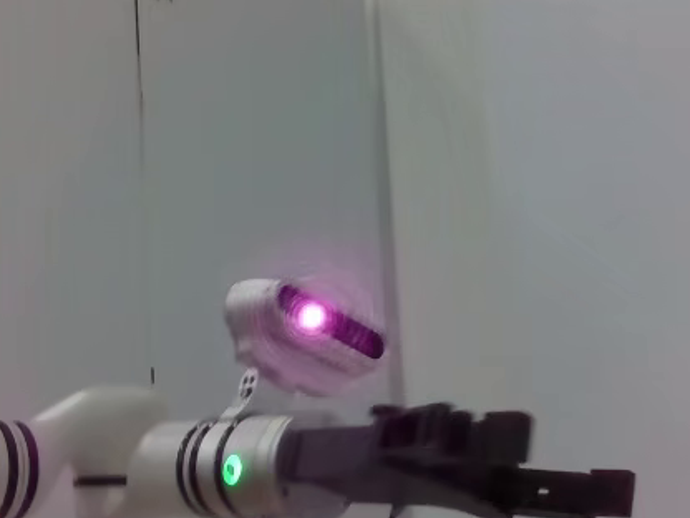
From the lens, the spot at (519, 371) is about 3.4 feet away.
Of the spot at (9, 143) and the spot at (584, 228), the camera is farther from the spot at (9, 143).
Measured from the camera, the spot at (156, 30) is 4.8 feet away.
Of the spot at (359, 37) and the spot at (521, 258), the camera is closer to the spot at (521, 258).
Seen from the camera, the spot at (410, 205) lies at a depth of 4.4 feet.
